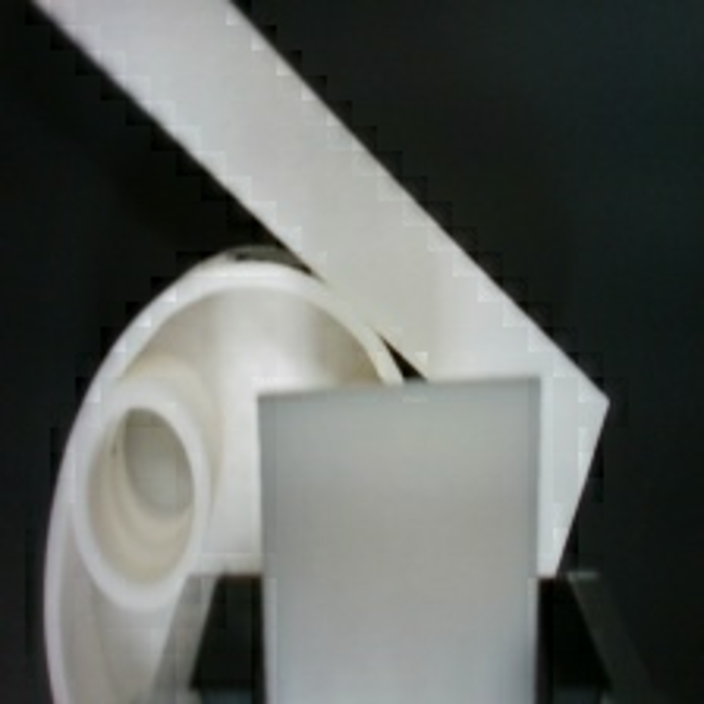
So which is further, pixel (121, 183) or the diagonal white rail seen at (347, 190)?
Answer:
pixel (121, 183)
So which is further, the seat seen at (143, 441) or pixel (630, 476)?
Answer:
pixel (630, 476)
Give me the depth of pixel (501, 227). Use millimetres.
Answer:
about 158 mm
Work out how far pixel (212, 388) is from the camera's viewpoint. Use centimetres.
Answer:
about 14.5 cm
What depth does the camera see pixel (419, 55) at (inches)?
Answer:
about 5.8 in
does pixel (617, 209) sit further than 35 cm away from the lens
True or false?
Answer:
false
